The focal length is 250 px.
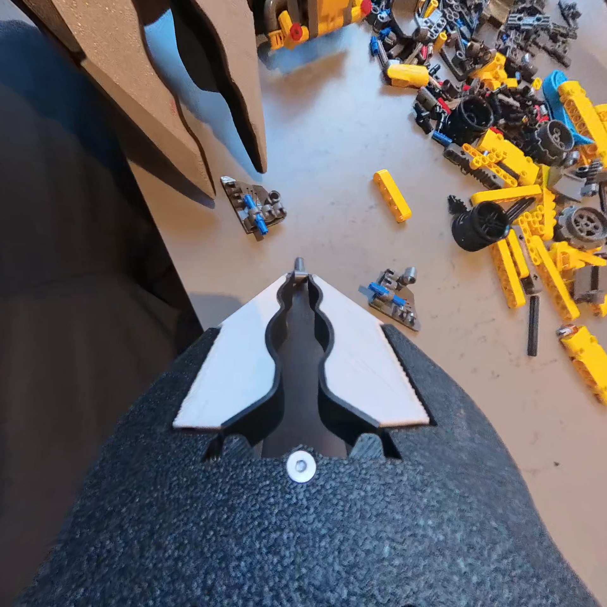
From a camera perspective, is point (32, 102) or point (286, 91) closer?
point (286, 91)

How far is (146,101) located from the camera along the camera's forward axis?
103mm

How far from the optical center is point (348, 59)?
0.201m

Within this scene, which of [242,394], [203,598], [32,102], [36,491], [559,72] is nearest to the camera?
[203,598]

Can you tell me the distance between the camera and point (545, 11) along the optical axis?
280 mm

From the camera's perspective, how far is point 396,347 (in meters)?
0.087

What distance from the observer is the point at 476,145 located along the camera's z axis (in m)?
0.216

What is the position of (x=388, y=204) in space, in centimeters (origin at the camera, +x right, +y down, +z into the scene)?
(6.1, -7.1, 18.3)

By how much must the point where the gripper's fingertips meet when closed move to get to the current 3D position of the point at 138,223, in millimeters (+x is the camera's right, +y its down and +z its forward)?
(-156, -62, 89)

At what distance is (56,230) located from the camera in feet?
0.662

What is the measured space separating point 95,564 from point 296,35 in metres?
0.242

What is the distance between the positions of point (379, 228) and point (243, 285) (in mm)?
102

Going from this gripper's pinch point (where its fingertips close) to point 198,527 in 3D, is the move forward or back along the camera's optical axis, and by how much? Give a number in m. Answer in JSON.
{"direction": "back", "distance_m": 0.109}

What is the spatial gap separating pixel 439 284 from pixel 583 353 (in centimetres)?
12.3

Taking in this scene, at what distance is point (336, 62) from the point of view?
7.77 inches

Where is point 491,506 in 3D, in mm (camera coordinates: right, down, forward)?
(36, 39, 49)

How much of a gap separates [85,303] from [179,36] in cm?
18.7

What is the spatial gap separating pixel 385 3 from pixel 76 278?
0.341 m

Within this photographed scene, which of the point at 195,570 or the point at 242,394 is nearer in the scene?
the point at 195,570

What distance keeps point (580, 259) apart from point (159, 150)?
0.310 metres

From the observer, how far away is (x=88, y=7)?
0.282 feet

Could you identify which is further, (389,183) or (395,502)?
(389,183)

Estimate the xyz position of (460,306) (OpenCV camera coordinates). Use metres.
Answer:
(0.112, 0.002, 0.182)

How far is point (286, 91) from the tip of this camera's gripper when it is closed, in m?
0.140

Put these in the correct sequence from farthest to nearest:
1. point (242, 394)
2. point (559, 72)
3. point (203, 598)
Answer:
1. point (559, 72)
2. point (242, 394)
3. point (203, 598)

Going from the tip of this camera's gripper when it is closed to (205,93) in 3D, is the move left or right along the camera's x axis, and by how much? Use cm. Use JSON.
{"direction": "left", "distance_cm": 6.3}

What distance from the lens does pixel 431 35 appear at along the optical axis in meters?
0.218
